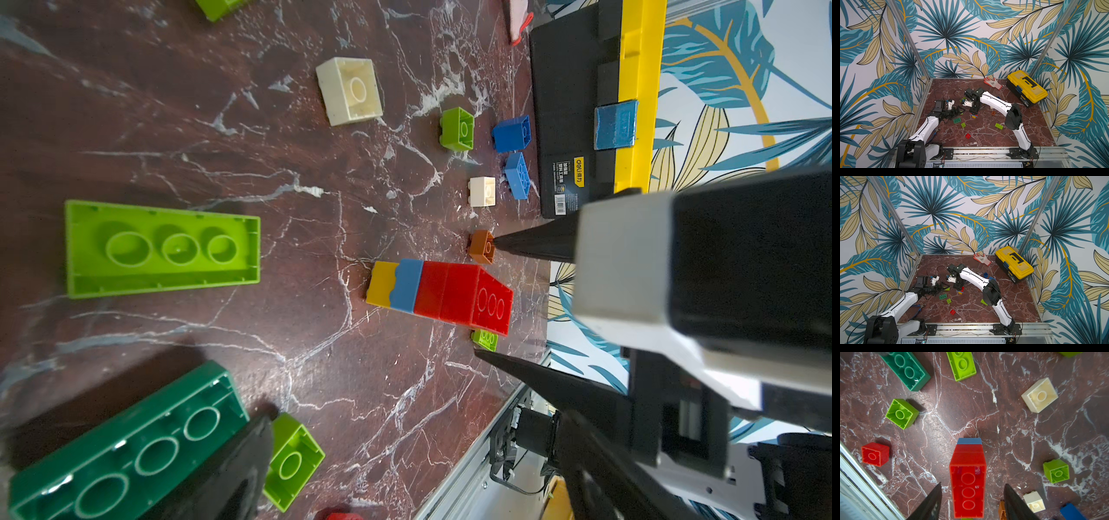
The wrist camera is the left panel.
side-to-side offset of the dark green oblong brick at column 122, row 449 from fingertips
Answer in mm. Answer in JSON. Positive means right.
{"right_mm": -112}
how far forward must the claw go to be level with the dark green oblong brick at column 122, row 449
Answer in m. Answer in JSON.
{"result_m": 0.006}
